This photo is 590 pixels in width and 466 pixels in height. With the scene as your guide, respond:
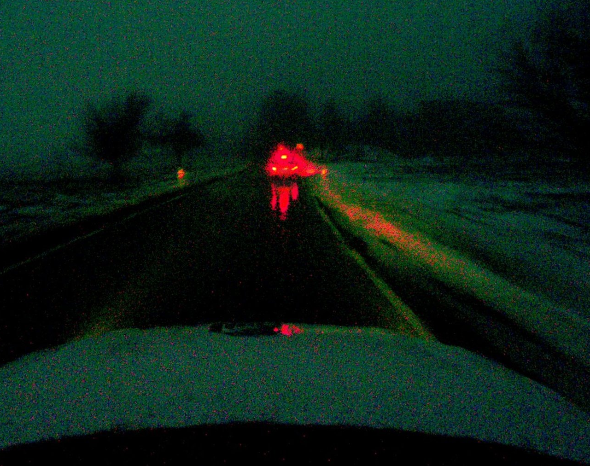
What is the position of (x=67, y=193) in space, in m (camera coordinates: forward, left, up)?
(19.82, 10.70, 1.79)

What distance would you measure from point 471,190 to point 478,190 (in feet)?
1.33

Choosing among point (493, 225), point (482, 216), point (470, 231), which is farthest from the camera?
point (482, 216)

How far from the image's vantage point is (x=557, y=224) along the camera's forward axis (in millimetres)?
10126

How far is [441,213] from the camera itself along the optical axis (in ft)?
37.8

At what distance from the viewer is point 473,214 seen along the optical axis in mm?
11737

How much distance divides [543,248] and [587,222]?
349 centimetres

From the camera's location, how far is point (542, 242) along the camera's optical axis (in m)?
8.30

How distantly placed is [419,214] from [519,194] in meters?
7.68

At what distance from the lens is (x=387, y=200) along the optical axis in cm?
1389

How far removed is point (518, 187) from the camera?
1906 centimetres

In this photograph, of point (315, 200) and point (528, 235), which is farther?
point (315, 200)

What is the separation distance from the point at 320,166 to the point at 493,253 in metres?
14.7

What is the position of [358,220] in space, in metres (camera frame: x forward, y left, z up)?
(10.89, -1.41, 0.35)

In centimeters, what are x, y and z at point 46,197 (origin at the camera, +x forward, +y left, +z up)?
(1875, 1111, 151)

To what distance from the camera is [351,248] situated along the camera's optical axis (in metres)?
7.61

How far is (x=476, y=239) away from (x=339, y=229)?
2.65 metres

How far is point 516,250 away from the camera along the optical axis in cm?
712

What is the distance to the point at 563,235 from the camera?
887cm

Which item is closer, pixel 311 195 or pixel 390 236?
pixel 390 236

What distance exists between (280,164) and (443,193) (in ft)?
36.7

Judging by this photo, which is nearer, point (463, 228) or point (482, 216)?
point (463, 228)

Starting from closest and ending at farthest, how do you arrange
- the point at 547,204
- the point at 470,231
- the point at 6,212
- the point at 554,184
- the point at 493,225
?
the point at 470,231 → the point at 493,225 → the point at 547,204 → the point at 6,212 → the point at 554,184
